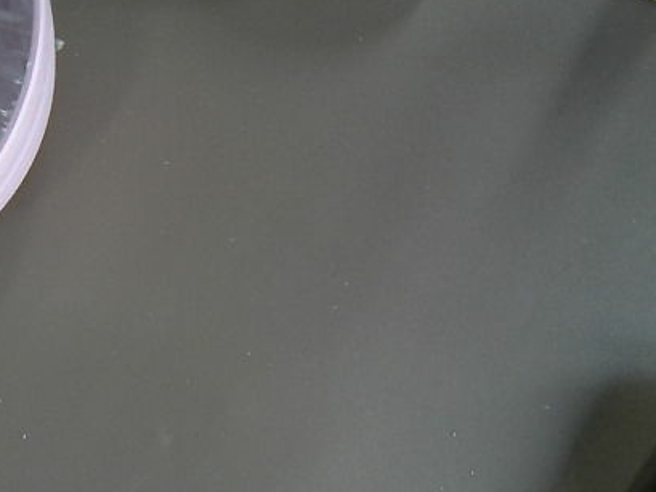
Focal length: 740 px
Distance of the point at (206, 403) from the lens (centimetres)? Number only.
Answer: 33.1
For this image, determine the depth of the point at (427, 228). I need it in centimetres. Number only.
Answer: 34.8
what's the real distance the point at (56, 161) to the point at (69, 436)
I need it in centimetres. Number only.
Answer: 12.7
Tell me the distance from the viewpoint to the point at (318, 257). I need it in centimetres. Number only.
Answer: 34.3
